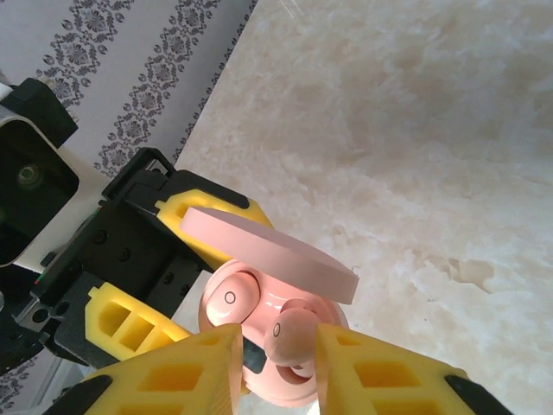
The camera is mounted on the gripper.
Quick check: fingertips to the pink earbud at (235, 298), along the approach axis, how far? Report lengths in meters. A rough figure will do.

0.03 m.

so is the pink earbud at (235, 298) left of the tool tip or what
(A) Yes (B) No

(A) Yes

How far is the lid from where the picture was taken?
(A) 0.09 m (B) 0.44 m (C) 0.20 m

(A) 0.09 m

